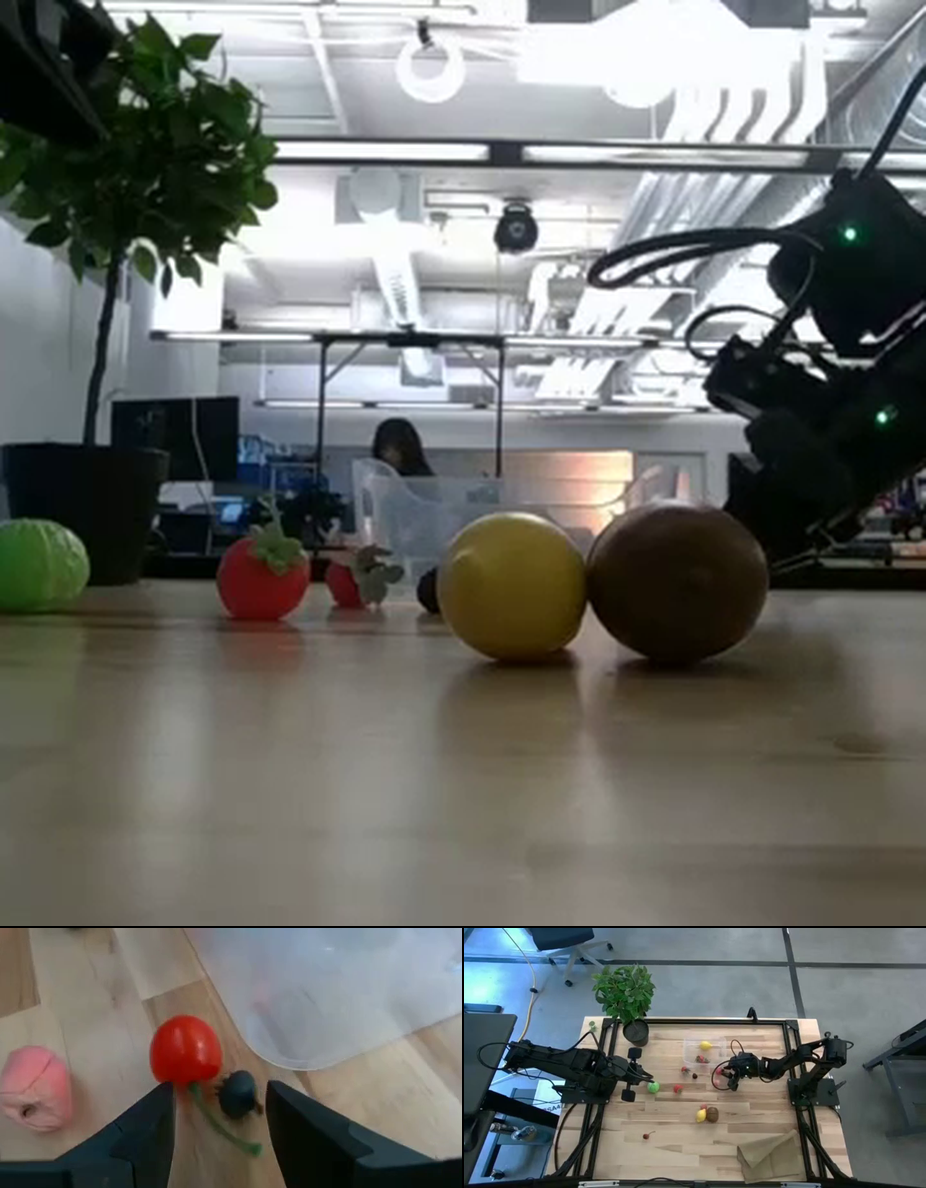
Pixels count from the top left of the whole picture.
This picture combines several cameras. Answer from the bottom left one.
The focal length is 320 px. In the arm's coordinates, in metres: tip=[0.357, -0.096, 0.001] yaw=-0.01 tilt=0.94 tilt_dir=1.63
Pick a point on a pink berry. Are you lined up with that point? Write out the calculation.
Pink berry: pixel (35, 1088)
Where the gripper would land if lowered straight down: (225, 1099)
Offset right in the image ≈ -0.060 m
Offset up in the image ≈ -0.001 m
Image right, in the arm's axes = (cos(yaw), sin(yaw)) = (cos(-0.01), sin(-0.01)) = (1.000, -0.010)
Image up, in the arm's axes = (-sin(yaw), cos(yaw)) = (0.010, 1.000)
Move = offset right * image right + offset up * image up = -0.060 * (1.000, -0.010) + (-0.001) * (0.010, 1.000) = (-0.060, 0.000) m
New position = tip + move = (0.357, -0.096) + (-0.060, 0.000) = (0.297, -0.096) m
Distance to move = sqrt((-0.060)^2 + 0.000^2) = 0.060 m
Lined up (within 0.02 m)? 0.060 >= 0.02, so no
